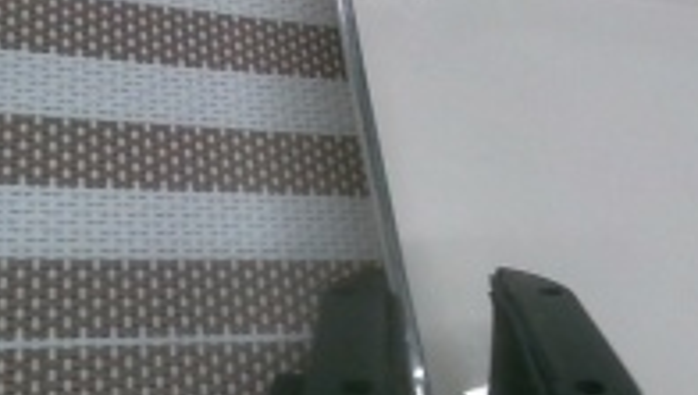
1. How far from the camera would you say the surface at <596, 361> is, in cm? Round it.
7 centimeters.
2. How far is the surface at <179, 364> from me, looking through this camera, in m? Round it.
0.10 meters.
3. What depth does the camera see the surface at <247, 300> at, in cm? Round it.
11 centimeters.
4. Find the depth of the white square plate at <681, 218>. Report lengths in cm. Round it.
15 centimeters.
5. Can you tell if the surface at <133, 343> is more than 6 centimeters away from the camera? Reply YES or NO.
YES.
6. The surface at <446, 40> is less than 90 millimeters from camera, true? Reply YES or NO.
NO.
